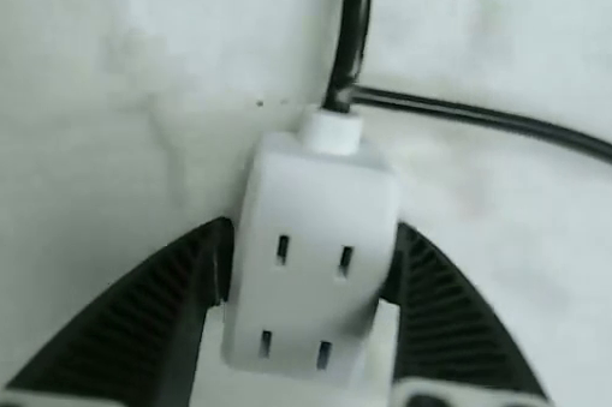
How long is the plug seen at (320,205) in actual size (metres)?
about 0.063 m
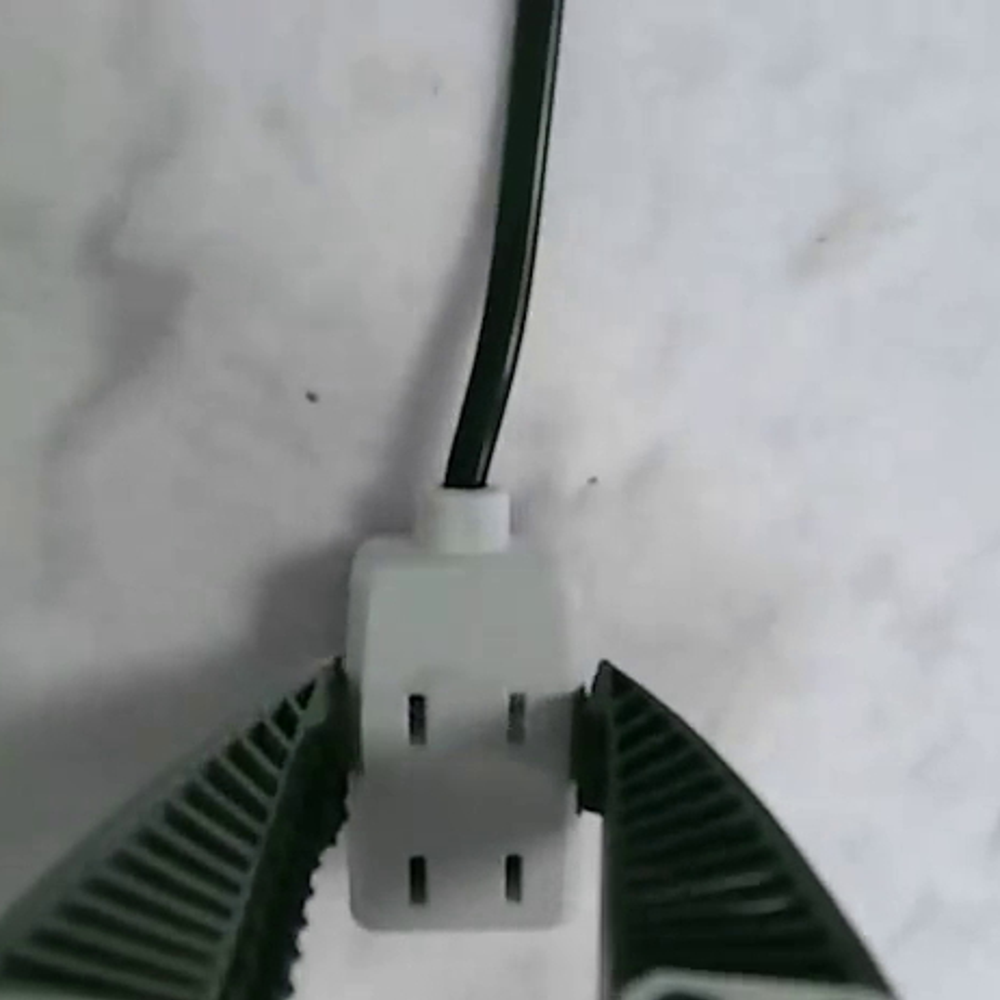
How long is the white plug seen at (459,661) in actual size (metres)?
about 0.051 m
